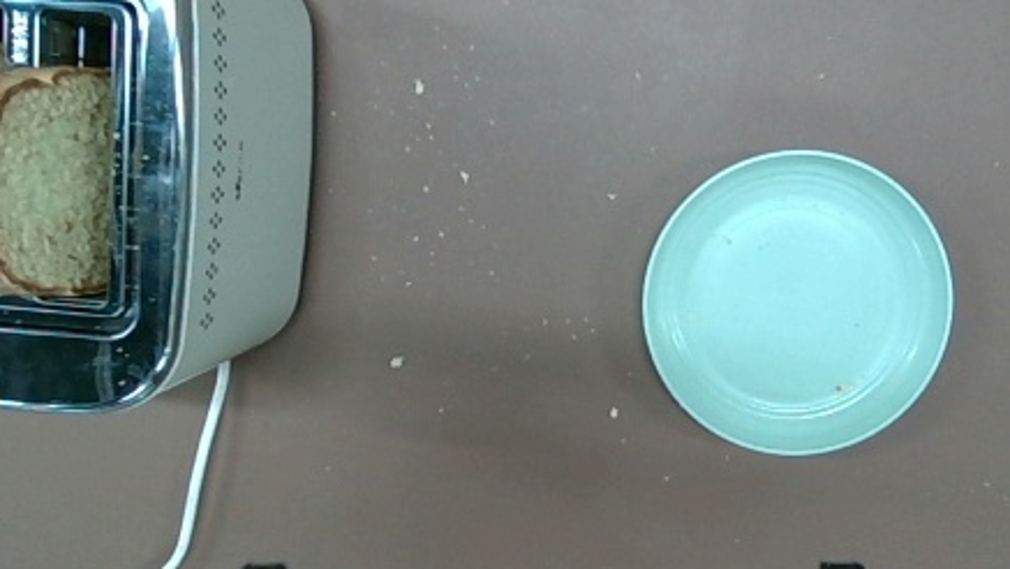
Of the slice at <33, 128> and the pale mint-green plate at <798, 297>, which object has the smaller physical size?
The slice.
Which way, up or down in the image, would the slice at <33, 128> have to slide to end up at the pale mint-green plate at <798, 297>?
Down.
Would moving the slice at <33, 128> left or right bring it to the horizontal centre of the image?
Right.
